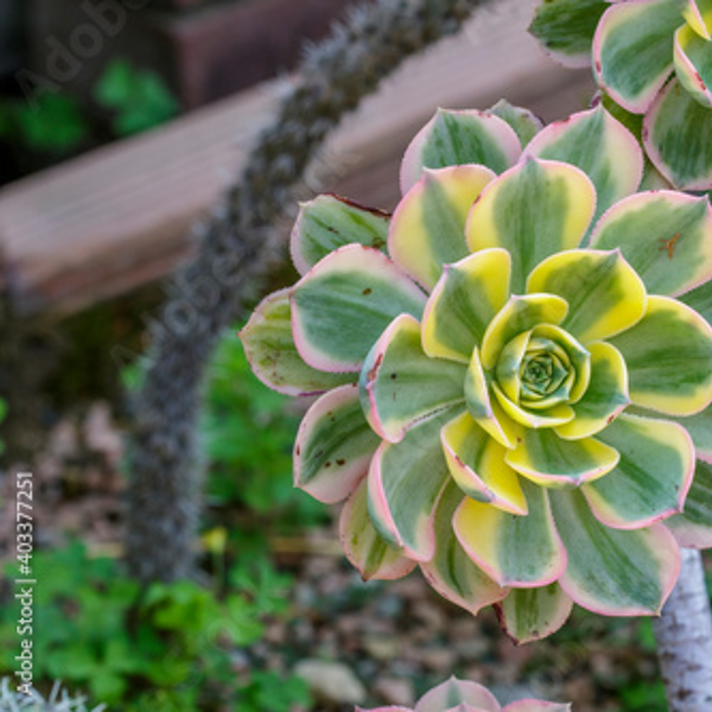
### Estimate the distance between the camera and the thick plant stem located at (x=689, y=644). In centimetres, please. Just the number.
56.7

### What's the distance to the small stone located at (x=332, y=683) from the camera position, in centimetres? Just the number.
76.7

